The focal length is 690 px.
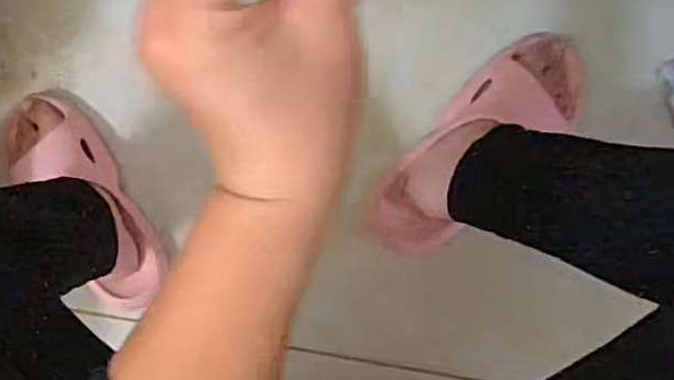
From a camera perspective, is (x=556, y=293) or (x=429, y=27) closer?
(x=556, y=293)

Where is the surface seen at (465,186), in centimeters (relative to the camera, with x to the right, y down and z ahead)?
(10.8, -0.2, 66.7)

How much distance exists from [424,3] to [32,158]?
1.455 feet

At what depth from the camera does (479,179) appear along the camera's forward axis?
0.655 metres

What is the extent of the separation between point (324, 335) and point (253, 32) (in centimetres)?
56.4

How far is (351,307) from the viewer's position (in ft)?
2.439

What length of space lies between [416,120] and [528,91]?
10.6cm

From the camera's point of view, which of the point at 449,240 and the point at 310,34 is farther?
the point at 449,240

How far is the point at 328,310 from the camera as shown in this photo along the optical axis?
742mm

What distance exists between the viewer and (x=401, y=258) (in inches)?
29.39

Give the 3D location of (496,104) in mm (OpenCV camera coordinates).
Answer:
(149, -83, 748)

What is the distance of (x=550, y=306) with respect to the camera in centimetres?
71.1

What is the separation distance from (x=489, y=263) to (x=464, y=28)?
24.8 cm

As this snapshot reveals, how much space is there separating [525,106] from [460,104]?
58 millimetres

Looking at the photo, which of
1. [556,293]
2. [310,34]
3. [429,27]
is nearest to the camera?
[310,34]

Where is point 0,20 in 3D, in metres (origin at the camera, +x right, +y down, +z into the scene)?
(-0.373, -0.192, 0.723)

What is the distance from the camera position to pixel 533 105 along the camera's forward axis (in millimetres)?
746

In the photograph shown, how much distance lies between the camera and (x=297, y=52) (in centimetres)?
22.0

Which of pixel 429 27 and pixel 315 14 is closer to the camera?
pixel 315 14

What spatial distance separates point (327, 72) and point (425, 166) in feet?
1.615

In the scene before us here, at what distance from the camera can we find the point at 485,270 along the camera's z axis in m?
0.731

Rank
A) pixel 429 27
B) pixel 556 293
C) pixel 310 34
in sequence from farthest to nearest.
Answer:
pixel 429 27
pixel 556 293
pixel 310 34

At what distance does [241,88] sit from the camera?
216mm
